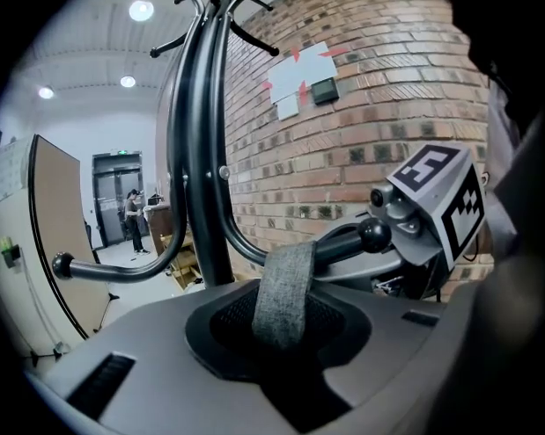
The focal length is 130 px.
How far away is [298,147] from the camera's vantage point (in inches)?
17.54

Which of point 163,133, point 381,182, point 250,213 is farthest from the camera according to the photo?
point 163,133

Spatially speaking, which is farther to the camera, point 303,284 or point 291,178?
point 291,178

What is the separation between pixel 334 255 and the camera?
7.3 cm

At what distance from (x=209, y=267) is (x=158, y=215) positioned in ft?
5.91

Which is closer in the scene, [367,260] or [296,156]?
[367,260]

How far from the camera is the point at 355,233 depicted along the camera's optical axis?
2.70 inches

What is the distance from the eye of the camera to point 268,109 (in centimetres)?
48.0

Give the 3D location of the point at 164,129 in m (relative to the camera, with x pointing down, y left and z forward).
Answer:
(-1.631, 2.022, 1.778)

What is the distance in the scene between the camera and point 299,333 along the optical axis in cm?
6.8

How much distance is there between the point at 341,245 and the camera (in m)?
0.07

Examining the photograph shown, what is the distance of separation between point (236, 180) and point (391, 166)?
2.248ft

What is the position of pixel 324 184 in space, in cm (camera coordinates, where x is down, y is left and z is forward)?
(-10.9, -17.4, 42.1)

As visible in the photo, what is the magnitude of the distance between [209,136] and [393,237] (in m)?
0.17

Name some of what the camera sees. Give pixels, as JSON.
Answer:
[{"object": "grey backpack", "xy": [167, 378]}]

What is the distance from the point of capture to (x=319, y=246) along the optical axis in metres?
0.09

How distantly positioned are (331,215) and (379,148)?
10.02 inches

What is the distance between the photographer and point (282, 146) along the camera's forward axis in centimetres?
48.7
